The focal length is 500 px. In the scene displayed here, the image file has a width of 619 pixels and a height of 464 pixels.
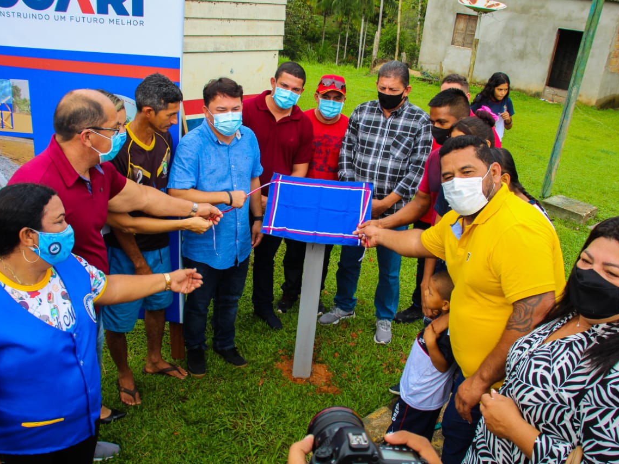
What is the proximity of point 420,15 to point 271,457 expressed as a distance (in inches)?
1158

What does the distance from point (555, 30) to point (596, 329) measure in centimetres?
1699

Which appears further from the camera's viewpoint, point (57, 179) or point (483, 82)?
point (483, 82)

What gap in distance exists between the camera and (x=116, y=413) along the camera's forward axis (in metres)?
3.32

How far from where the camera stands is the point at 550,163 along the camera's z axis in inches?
305

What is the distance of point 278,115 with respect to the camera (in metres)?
3.95

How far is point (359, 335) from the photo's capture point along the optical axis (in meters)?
4.40

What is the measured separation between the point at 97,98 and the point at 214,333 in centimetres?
205

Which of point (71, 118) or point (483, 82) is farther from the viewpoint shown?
point (483, 82)

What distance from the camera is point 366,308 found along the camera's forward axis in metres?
4.84

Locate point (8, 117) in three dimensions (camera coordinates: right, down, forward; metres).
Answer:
(-2.07, -0.79, 3.39)

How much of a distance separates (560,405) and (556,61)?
63.8ft

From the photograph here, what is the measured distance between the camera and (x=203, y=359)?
3.76 meters

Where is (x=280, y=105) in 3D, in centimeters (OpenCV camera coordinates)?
(-23, -99, 387)

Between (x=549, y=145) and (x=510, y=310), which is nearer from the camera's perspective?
(x=510, y=310)

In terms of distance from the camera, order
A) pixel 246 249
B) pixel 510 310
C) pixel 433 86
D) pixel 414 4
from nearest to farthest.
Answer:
pixel 510 310 → pixel 246 249 → pixel 433 86 → pixel 414 4

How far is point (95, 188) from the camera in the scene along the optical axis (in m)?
2.56

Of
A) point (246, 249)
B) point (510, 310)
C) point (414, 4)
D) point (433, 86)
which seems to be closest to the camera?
point (510, 310)

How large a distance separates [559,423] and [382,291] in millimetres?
2597

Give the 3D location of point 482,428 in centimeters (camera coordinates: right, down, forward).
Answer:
(73, 84, 212)

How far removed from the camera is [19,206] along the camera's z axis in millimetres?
1882

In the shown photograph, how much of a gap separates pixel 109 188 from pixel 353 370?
233 centimetres

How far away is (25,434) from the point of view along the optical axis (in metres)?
2.03
